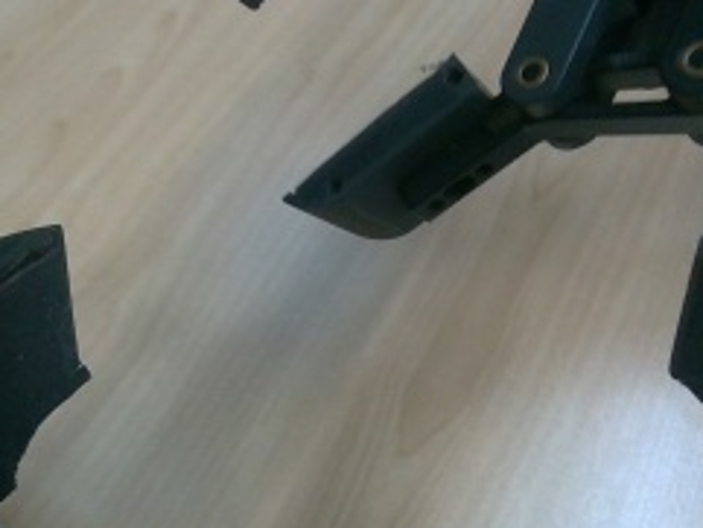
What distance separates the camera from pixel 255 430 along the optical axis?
240 mm

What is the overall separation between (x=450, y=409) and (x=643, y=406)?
71mm

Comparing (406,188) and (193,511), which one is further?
(193,511)

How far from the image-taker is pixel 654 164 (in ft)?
0.97

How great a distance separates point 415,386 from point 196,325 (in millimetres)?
92

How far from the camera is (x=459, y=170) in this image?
0.12 metres

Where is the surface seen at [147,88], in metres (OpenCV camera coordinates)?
(-0.107, -0.092, 0.322)

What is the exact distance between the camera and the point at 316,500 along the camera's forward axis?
22.8cm

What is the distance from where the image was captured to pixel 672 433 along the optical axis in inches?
9.39

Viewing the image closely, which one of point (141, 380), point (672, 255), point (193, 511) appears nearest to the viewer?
point (193, 511)

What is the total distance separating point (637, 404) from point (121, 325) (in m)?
0.20

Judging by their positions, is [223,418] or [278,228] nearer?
[223,418]

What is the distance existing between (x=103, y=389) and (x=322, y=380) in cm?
8.7

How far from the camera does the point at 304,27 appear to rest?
34.1 cm

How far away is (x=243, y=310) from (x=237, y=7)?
0.615 ft

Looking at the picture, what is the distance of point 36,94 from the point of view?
322mm

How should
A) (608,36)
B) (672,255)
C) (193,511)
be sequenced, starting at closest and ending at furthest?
(608,36) < (193,511) < (672,255)

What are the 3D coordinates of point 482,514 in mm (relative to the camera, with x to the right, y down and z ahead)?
(45, 87, 225)

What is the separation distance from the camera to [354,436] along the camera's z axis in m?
0.24

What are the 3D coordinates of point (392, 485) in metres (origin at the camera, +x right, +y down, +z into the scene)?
(0.014, 0.079, 0.230)

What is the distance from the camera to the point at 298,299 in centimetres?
26.5

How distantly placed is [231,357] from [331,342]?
0.04 m
